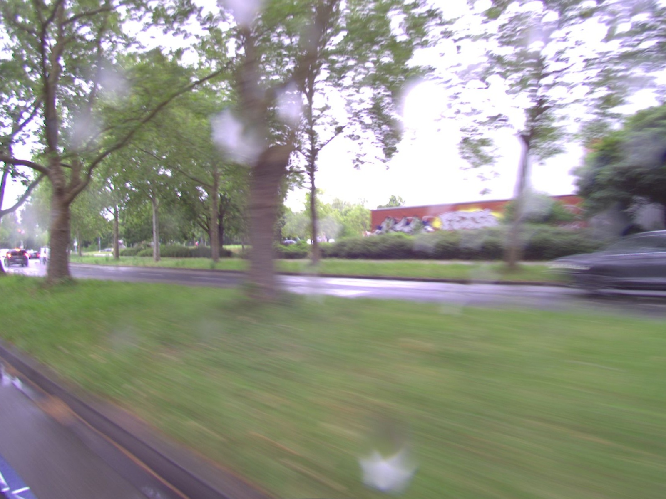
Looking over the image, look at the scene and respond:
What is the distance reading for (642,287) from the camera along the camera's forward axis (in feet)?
33.3

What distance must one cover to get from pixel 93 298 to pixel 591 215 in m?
24.1

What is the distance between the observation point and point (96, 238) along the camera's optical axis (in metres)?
59.3

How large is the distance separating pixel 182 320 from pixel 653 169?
20.9 m

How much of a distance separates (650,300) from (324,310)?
25.2 ft

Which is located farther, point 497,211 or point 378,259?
point 497,211

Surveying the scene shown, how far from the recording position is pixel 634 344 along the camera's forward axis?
519cm

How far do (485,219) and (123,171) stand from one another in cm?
2730

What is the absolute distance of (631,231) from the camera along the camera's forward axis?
22.7m

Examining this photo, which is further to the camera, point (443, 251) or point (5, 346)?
point (443, 251)

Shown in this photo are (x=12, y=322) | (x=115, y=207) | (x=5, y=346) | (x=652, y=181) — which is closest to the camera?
(x=5, y=346)

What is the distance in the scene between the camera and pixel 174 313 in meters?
9.89

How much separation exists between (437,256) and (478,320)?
19625 mm

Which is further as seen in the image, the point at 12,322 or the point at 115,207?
the point at 115,207

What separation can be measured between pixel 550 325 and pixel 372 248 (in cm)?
2337

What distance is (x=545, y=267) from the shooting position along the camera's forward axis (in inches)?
715

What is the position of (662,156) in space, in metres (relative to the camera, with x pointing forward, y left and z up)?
(19.02, -14.60, 4.00)

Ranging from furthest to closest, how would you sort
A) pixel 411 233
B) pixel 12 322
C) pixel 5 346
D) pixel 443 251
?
pixel 411 233
pixel 443 251
pixel 12 322
pixel 5 346

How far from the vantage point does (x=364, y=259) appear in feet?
96.2

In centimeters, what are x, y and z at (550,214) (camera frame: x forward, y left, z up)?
(2551, -1308, 203)

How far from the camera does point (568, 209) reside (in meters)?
28.1

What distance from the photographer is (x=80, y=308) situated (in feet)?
37.6

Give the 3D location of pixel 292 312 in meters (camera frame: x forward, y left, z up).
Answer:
(6.92, 0.68, -1.03)
